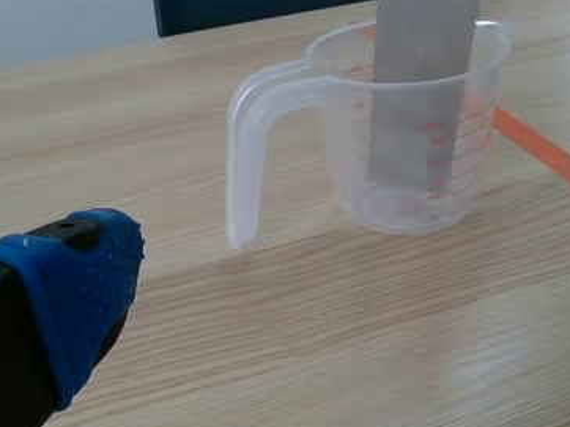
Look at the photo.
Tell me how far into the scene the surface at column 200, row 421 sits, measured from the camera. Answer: about 231mm
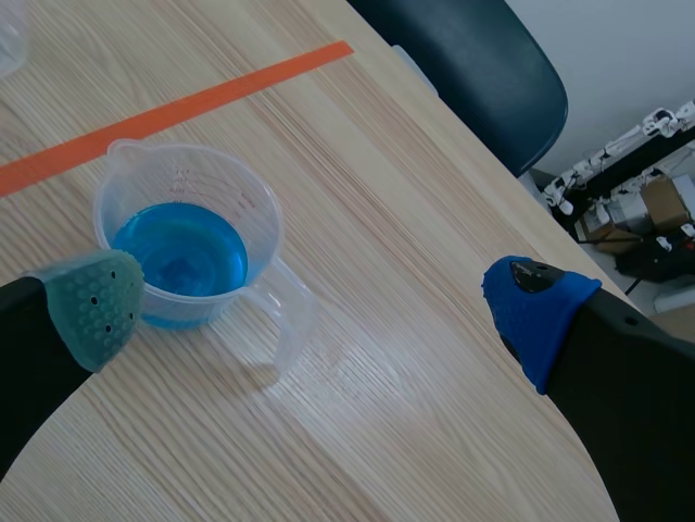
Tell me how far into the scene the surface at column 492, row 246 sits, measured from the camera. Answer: about 463mm
